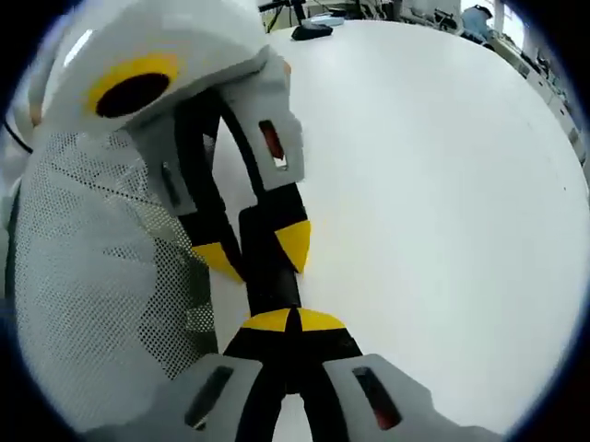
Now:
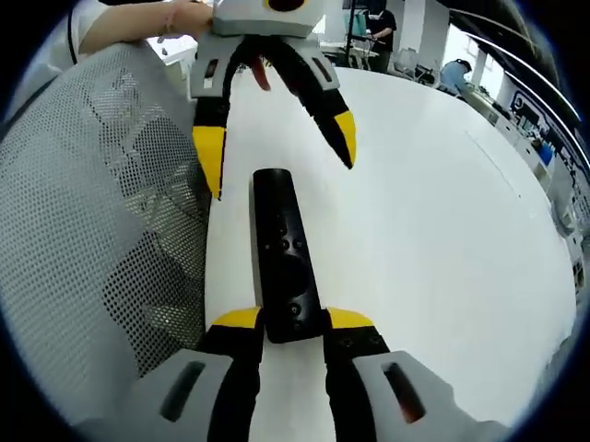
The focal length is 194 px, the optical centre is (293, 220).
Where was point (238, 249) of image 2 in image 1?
[240, 300]
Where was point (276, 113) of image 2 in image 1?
hidden
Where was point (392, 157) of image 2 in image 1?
[425, 152]
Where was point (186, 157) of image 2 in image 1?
hidden
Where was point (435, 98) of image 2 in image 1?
[465, 49]
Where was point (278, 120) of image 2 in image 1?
hidden
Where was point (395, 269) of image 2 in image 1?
[405, 324]
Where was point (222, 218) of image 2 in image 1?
hidden
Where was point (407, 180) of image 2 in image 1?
[443, 189]
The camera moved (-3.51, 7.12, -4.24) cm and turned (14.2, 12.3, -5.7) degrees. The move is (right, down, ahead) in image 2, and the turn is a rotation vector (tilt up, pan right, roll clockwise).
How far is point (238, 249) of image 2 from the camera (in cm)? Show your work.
Same point in image 1: (240, 300)
Lens distortion: too large to triangulate
Depth by eye ≈ 15.9 cm
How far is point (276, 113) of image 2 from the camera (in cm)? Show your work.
Same point in image 1: hidden, so can't triangulate
Depth by eye ≈ 30.0 cm
